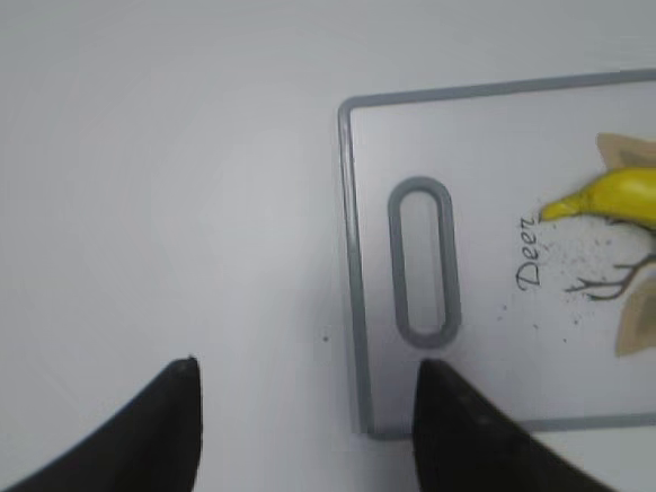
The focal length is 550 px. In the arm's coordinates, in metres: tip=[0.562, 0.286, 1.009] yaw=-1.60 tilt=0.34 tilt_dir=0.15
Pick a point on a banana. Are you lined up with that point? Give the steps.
Banana: at (622, 194)
Spot straight below the gripper: (327, 296)
Error right in the image ≈ 0.171 m
Error up in the image ≈ 0.066 m
Image right, in the arm's axes = (cos(yaw), sin(yaw)) = (cos(-1.60), sin(-1.60)) = (-0.029, -1.000)
Image up, in the arm's axes = (-sin(yaw), cos(yaw)) = (1.000, -0.029)
Move = error right × image right + error up × image up = 0.171 × (-0.029, -1.000) + 0.066 × (1.000, -0.029) = (0.061, -0.173) m
Goal = tip + move = (0.562, 0.286) + (0.061, -0.173) = (0.623, 0.113) m
Length of the move = √(0.061² + (-0.173)²) = 0.183 m
Lined up (within 0.02 m)? 0.183 ≥ 0.02, so no
